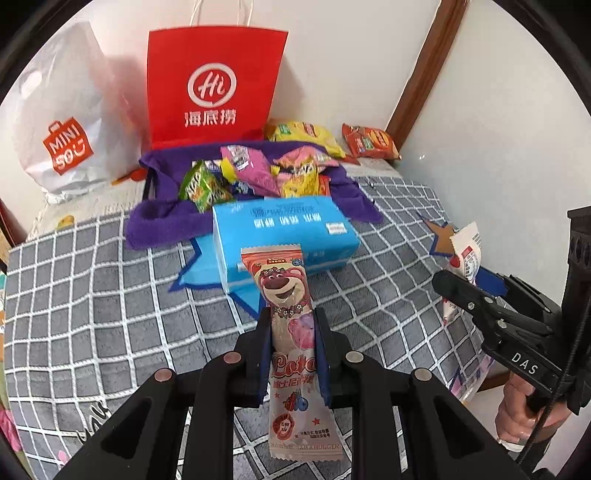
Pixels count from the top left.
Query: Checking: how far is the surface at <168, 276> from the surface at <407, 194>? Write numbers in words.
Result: fifty-two centimetres
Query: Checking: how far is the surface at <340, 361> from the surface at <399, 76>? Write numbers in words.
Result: seventy-six centimetres
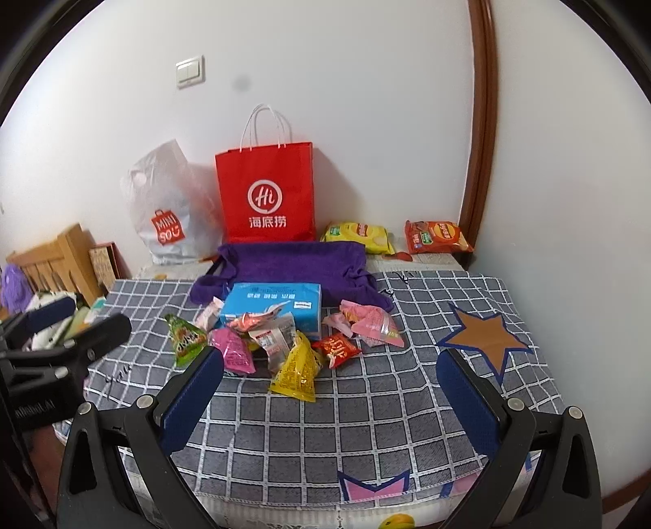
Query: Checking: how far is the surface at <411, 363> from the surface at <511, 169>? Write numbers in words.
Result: fifty-four centimetres
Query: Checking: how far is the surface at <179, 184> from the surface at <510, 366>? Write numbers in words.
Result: seventy-seven centimetres
